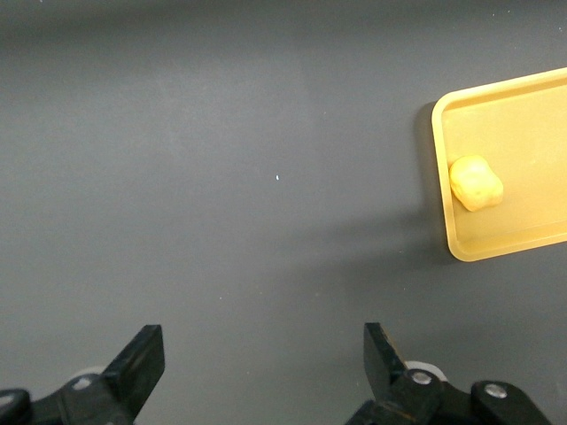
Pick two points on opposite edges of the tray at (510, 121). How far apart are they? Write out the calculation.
Physical size ≈ 26.2 cm
Edges: (497, 83), (519, 250)
Size in the image = √((519 − 497)² + (250 − 83)²) = 168 px
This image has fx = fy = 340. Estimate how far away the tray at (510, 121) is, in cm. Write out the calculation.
Depth = focal length × physical size ÷ size in the image = 340 × 26.2 ÷ 168 = 53.0 cm
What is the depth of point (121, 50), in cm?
50.3
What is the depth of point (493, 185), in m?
0.496
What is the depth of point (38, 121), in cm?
51.6
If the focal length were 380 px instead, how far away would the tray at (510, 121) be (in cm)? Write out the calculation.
Depth = focal length × physical size ÷ size in the image = 380 × 26.2 ÷ 168 = 59.3 cm
